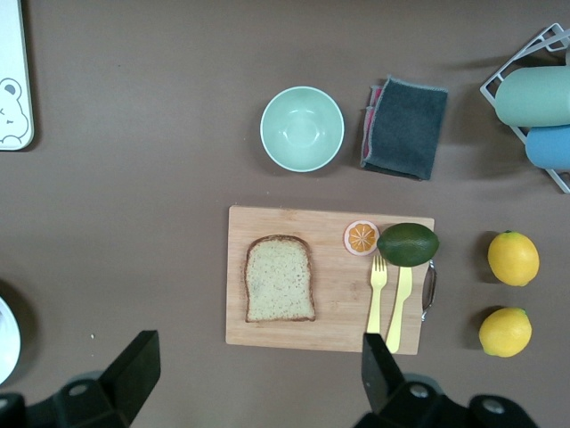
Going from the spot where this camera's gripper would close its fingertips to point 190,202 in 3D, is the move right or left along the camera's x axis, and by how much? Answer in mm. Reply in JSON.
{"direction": "left", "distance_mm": 149}

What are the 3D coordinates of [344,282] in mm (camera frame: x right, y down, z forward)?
(94, 110, 568)

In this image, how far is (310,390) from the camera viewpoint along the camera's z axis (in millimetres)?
613

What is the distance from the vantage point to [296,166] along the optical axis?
0.518 meters

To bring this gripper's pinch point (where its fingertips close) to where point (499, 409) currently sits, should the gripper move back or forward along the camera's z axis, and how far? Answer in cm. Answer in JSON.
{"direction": "back", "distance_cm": 7.1}

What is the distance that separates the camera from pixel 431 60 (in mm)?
526

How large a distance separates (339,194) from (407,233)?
123 mm

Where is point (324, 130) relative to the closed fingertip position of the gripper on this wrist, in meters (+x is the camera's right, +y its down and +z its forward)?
(0.068, -0.188, 0.358)

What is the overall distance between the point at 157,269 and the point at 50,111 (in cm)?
30.7

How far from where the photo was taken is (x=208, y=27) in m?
0.526

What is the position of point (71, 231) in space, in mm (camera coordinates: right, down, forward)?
(-366, 27, 581)

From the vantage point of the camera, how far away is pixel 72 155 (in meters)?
0.561

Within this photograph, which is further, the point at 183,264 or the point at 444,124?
the point at 183,264

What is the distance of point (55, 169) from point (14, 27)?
0.723 feet

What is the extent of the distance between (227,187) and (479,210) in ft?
1.355

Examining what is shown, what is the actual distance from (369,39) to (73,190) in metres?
0.534

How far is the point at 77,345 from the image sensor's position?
0.612m

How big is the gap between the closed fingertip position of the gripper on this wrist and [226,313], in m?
0.443

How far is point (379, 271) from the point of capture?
1.818 feet

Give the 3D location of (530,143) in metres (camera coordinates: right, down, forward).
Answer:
(0.342, -0.102, 0.479)

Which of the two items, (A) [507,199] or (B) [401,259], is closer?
(B) [401,259]

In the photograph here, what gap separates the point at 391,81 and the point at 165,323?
54.6 cm

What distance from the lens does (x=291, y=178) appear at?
0.558 meters

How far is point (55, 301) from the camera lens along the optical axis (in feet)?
1.970

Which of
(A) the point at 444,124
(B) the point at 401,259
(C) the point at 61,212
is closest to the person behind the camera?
(B) the point at 401,259

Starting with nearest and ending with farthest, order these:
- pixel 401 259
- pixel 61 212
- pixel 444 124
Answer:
pixel 401 259 < pixel 444 124 < pixel 61 212
